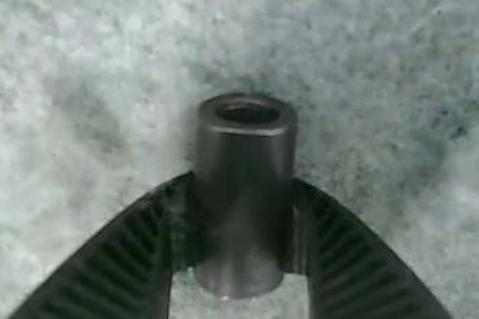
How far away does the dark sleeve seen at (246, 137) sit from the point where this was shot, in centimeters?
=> Estimated at 10.2cm.
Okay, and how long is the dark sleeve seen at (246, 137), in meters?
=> Looks like 0.038m.
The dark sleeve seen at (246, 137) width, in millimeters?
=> Around 16mm, I'd say.
